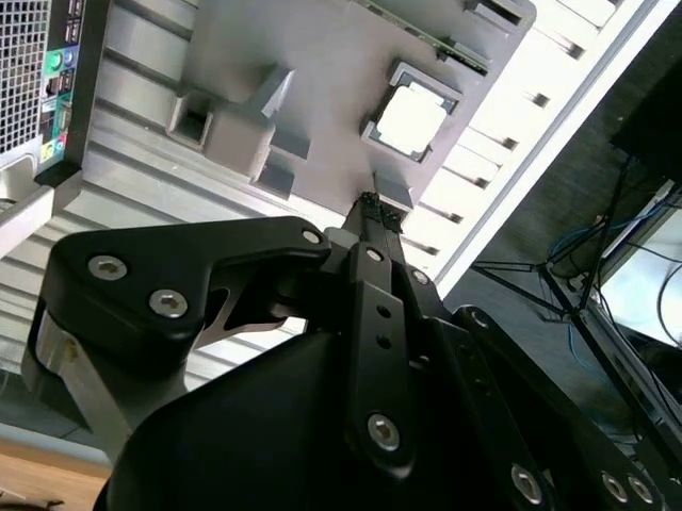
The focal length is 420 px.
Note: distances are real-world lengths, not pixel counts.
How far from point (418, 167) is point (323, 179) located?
0.267 ft

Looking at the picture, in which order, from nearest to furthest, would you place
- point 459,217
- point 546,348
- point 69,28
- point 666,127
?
point 69,28 → point 459,217 → point 666,127 → point 546,348

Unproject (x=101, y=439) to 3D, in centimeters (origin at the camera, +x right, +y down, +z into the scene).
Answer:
(-3.9, 3.1, 6.9)

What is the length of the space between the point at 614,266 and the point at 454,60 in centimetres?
123.9

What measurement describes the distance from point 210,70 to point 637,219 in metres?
1.13

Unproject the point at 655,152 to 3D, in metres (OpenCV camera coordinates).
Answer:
(0.799, -0.255, 1.054)

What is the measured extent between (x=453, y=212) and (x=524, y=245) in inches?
44.38

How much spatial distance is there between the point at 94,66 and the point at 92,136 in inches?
2.63

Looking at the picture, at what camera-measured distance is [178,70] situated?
1.066ft

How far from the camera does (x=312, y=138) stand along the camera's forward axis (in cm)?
34.7

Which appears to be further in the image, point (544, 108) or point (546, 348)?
point (546, 348)

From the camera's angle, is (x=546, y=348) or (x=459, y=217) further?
(x=546, y=348)

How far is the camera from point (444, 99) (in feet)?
1.04

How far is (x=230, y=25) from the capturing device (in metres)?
0.30

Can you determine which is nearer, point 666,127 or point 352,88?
point 352,88

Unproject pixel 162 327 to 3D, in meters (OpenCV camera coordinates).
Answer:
(-0.029, 0.012, 0.068)

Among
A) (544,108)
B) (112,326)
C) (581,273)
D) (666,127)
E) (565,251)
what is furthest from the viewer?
(581,273)

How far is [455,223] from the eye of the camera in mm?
397

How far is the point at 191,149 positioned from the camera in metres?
0.36

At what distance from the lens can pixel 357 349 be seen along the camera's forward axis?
0.08 meters

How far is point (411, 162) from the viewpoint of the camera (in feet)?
1.13

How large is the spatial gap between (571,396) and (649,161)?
1120 mm

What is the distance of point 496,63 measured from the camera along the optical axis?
313 millimetres
